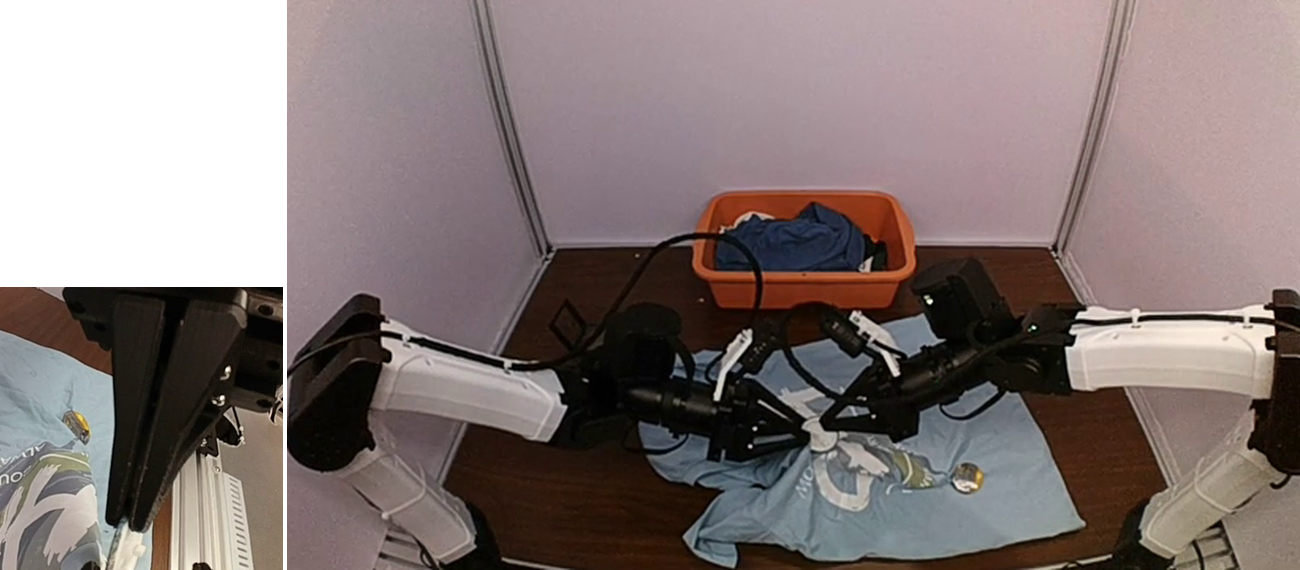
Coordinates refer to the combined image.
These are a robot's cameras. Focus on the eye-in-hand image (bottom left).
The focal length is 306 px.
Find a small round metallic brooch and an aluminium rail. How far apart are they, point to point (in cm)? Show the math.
Small round metallic brooch: pixel (76, 425), depth ≈ 35.5 cm
Aluminium rail: pixel (208, 492), depth ≈ 40.6 cm
Gap in the image plane ≈ 19.2 cm
Depth gap = 40.6 − 35.5 = 5.1 cm
Straight-line distance = √(gap in the image plane² + depth gap²) = √(19.2² + 5.1²) = 19.9 cm
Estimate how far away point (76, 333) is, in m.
0.514
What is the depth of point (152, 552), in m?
0.295
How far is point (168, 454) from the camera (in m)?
0.094
